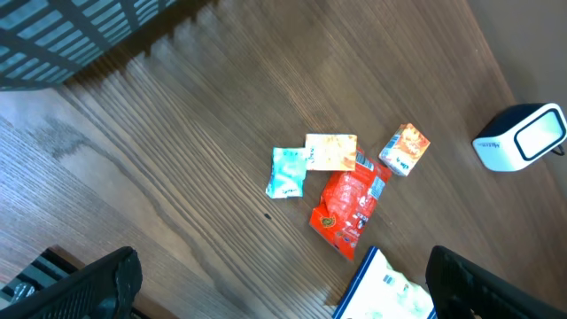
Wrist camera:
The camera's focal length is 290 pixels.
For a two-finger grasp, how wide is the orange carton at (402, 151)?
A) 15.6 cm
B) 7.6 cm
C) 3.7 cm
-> B)
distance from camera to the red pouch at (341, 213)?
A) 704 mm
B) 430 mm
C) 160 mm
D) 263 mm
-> B)
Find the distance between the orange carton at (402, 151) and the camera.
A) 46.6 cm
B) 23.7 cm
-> A)
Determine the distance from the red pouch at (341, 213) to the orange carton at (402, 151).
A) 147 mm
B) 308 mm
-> A)
